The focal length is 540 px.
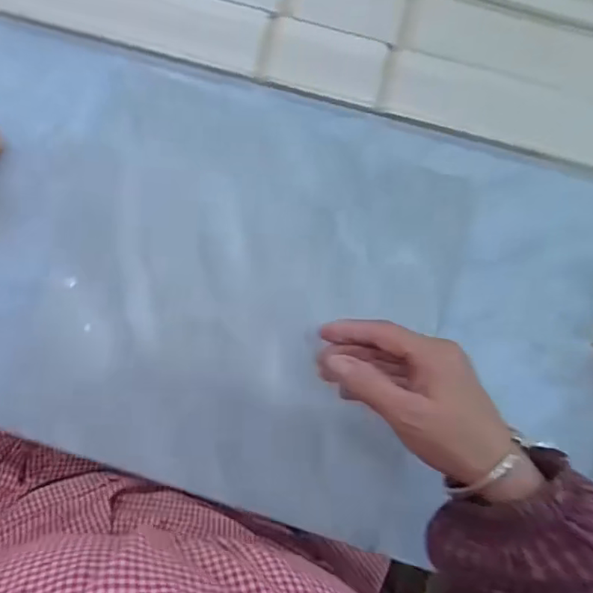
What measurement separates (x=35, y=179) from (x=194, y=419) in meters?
0.223

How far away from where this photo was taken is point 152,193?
0.410 m

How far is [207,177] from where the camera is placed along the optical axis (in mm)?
421

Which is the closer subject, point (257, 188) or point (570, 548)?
point (570, 548)

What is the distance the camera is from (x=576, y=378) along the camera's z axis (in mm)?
465

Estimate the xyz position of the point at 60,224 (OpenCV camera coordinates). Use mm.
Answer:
(-184, -56, 398)

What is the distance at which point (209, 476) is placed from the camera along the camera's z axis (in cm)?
39.6

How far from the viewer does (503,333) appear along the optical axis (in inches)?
18.25

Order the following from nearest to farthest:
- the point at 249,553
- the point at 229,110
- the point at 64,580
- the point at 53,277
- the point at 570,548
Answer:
1. the point at 64,580
2. the point at 249,553
3. the point at 570,548
4. the point at 53,277
5. the point at 229,110

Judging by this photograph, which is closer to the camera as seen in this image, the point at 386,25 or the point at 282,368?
the point at 282,368

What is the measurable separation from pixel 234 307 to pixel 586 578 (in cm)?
26.8

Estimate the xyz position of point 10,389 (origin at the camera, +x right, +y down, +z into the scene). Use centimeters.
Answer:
(-21.6, 7.0, 37.5)

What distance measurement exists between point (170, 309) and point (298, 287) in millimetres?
101

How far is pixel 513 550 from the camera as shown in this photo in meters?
0.304

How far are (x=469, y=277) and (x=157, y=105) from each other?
0.937ft

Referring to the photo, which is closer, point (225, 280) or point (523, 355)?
point (225, 280)

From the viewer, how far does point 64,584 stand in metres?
0.204

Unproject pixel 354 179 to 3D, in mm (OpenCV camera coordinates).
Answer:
(43, -92, 443)

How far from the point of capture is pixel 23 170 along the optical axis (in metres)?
0.397

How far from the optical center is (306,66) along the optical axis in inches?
17.94

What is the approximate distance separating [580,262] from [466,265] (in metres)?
0.093

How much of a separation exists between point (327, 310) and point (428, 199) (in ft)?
0.407

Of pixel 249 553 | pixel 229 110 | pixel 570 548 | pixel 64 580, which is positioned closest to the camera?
pixel 64 580
